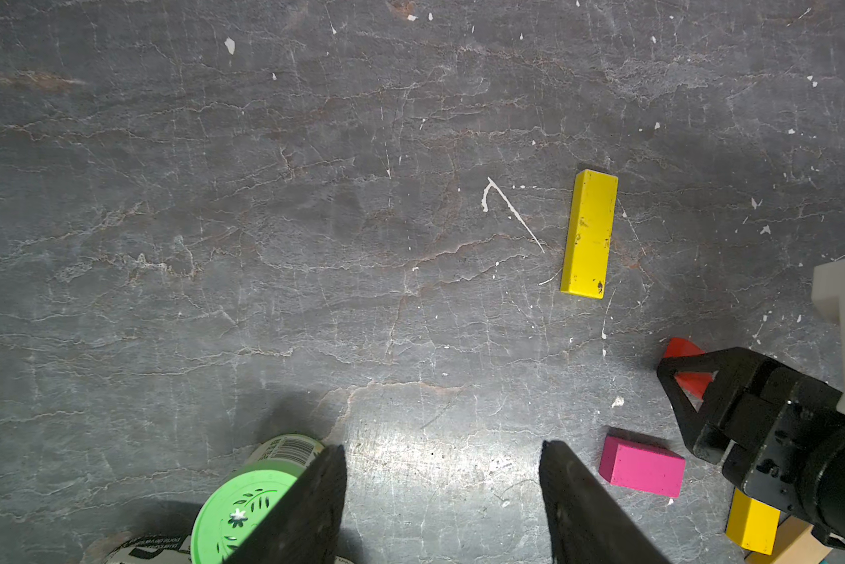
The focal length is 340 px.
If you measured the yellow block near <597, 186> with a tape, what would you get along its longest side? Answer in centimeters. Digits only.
8.8
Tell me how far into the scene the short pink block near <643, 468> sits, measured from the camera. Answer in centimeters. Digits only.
25.2
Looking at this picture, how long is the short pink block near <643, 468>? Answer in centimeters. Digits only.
6.4
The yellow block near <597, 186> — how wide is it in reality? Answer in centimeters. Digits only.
3.1
